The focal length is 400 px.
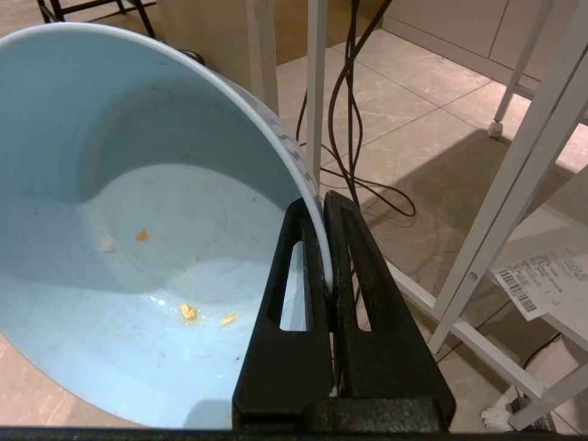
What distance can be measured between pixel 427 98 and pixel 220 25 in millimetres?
837

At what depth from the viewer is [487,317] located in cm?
84.9

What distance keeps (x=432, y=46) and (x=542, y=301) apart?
4.641 ft

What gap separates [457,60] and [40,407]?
68.50 inches

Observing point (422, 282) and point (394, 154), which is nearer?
point (422, 282)

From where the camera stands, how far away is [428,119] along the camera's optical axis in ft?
4.414

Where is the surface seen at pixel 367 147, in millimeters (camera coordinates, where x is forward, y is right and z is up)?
(1256, 234, 230)

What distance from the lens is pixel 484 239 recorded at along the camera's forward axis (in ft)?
1.706

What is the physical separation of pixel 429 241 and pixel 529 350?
1.038ft

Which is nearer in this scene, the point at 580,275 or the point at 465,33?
the point at 580,275

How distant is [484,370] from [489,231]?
39.6 centimetres

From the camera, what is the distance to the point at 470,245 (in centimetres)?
54.4

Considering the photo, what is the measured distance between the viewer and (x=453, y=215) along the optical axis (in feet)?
3.433

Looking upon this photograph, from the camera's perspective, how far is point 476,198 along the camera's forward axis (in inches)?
42.93

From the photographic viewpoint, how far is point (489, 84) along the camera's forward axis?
4.891 feet

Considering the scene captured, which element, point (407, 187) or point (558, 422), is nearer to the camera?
point (558, 422)

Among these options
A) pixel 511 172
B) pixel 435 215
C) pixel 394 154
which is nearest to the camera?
pixel 511 172

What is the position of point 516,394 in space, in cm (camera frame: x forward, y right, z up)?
(74.0, 41.8, -32.7)

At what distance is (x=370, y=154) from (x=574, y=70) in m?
0.867

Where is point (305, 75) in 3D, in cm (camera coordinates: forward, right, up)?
(156.9, 4.7, 57.7)

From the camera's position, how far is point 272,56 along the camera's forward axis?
845 millimetres

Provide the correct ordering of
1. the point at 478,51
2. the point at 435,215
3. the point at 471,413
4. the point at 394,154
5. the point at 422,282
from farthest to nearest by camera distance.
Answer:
the point at 478,51 → the point at 394,154 → the point at 435,215 → the point at 422,282 → the point at 471,413

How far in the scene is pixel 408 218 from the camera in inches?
41.06
